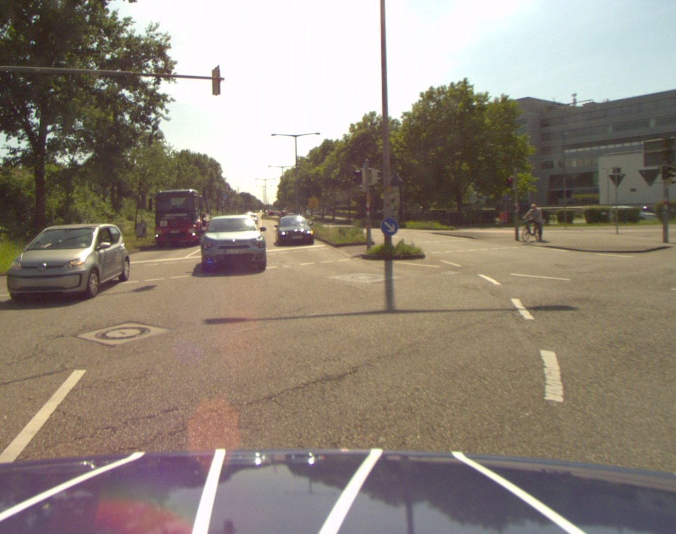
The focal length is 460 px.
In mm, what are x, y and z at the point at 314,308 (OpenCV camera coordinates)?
(-509, 708, 8291)

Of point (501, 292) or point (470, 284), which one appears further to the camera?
point (470, 284)

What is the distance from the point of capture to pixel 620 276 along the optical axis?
12.7 m

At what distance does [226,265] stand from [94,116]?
14448mm

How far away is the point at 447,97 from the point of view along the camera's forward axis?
53556mm

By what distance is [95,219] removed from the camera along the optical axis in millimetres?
31458

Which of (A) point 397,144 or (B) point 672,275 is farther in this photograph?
(A) point 397,144

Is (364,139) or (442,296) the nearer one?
(442,296)

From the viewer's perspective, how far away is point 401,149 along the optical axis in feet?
172

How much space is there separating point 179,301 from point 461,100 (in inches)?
2025

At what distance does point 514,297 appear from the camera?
380 inches

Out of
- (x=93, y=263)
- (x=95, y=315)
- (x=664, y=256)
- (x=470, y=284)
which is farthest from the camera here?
(x=664, y=256)

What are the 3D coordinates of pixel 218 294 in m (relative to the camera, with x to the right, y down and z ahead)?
(-2.53, 0.59, 9.40)

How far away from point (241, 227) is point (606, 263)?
1079 centimetres

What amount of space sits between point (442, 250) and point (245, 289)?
12381 millimetres

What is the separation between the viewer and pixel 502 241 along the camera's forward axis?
87.1ft

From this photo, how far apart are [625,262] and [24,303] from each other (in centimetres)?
1657

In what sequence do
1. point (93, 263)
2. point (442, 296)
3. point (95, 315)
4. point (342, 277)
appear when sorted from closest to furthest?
point (95, 315) → point (93, 263) → point (442, 296) → point (342, 277)

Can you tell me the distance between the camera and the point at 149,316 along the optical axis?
7248 millimetres

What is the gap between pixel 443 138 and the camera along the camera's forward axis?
52130mm

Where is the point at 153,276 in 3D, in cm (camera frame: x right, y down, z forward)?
(-525, 31, 1228)

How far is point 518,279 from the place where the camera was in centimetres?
1182

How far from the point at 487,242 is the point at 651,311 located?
1758 cm
